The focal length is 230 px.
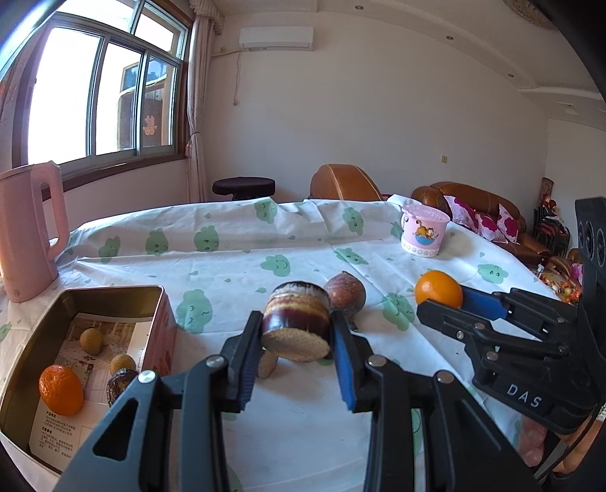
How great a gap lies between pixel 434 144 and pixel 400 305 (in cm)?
280.5

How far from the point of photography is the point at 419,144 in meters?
2.172

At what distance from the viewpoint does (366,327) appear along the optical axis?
0.768 ft

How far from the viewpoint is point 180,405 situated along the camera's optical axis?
0.062 meters

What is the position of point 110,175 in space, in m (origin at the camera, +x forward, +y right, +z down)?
(1.016, -1.153, -0.518)

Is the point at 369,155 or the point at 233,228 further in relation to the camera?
the point at 369,155

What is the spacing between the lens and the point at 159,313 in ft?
0.559

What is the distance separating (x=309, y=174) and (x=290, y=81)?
1.093m

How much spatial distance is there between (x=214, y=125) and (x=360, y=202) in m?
2.327

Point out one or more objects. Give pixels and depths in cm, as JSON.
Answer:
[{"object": "tablecloth", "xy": [287, 427], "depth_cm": 13.3}]

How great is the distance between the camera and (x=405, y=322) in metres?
0.235

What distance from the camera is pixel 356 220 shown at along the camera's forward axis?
0.455 meters

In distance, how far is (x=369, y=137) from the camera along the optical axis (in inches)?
86.00

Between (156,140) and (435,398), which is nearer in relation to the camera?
(435,398)

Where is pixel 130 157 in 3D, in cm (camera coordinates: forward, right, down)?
(126.1, -121.9, -74.7)

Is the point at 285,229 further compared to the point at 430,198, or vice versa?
the point at 430,198

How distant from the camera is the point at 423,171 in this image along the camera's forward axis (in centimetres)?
231.6

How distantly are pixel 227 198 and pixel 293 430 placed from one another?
2.295m
